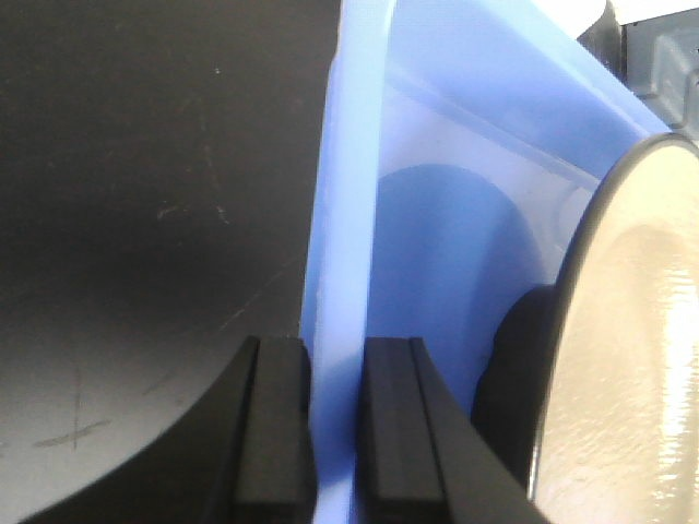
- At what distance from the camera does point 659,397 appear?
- 22.7 cm
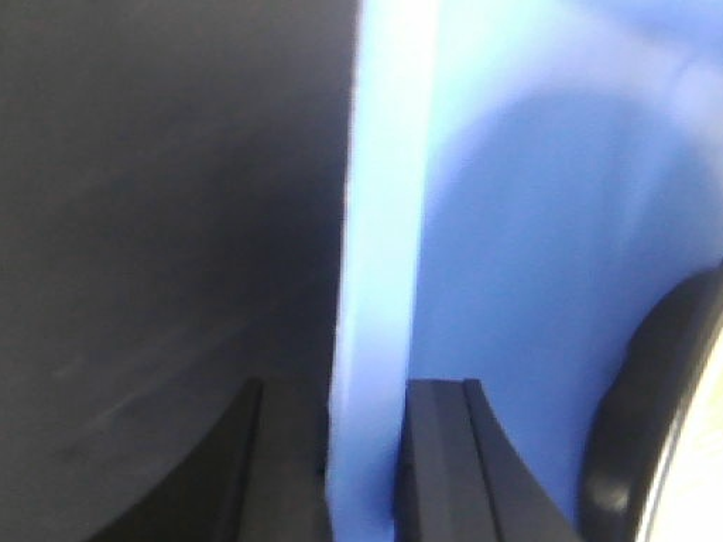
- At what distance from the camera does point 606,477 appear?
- 16.4 cm
